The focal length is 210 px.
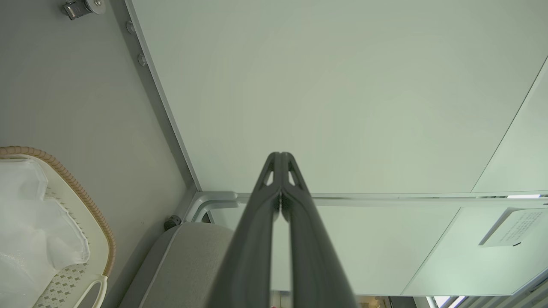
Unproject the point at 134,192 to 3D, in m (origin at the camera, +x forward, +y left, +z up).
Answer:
(0.639, 0.440, -0.144)

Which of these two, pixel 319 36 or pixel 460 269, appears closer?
pixel 319 36

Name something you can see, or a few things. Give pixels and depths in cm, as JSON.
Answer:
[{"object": "basket", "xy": [92, 213], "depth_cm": 36.1}]

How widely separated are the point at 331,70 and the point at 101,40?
2.021ft

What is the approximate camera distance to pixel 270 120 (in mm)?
694

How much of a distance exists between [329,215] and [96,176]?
2.844ft

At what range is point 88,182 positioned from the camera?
1.610 ft

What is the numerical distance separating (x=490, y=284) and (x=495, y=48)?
5.082 feet

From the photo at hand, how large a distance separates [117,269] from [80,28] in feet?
2.085

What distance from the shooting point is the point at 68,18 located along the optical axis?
17.15 inches

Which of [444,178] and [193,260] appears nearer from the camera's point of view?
[193,260]

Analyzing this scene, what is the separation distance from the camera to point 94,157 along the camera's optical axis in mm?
509

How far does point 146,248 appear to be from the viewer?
2.266 feet

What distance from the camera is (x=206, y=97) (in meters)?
0.664

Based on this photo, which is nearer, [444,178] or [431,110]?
[431,110]

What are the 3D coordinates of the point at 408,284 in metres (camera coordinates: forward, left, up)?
(1.272, -0.832, -0.864)

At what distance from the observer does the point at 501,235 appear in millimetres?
919

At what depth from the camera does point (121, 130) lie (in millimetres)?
589
